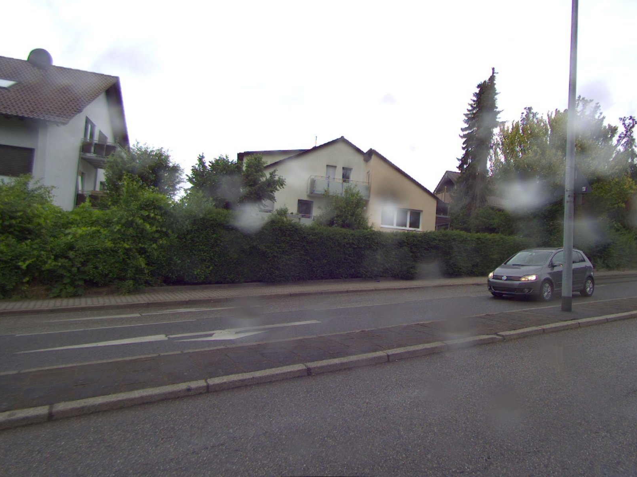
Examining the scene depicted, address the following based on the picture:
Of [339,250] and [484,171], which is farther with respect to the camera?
[484,171]

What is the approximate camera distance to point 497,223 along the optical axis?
26.8 m

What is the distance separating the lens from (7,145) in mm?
18560

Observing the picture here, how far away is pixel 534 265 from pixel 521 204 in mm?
14205

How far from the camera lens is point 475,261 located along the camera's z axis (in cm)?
2095

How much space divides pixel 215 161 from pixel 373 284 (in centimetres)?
1438

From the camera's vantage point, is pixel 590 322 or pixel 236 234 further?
pixel 236 234

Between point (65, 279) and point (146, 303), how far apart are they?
9.42 feet

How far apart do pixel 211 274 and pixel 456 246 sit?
495 inches

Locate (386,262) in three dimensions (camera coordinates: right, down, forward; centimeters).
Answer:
(310, 107, 1781)

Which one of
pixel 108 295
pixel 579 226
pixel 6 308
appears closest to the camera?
pixel 6 308

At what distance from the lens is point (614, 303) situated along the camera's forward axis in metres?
9.43

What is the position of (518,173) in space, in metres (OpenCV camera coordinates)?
(13.44, -4.22, 26.09)

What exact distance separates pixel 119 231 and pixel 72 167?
1250 centimetres

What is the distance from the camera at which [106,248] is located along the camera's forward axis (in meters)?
12.1

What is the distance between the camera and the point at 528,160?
2564 cm

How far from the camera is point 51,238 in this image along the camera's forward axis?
1185cm

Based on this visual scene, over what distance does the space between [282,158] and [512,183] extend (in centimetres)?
1729

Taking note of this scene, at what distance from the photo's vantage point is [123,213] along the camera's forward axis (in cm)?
1259

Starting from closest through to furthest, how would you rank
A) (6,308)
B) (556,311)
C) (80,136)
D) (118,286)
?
(6,308) → (556,311) → (118,286) → (80,136)

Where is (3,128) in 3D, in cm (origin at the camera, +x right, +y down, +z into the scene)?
(-1447, -488, 1833)

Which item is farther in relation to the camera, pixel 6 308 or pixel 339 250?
pixel 339 250

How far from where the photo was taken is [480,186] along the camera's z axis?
30126 millimetres
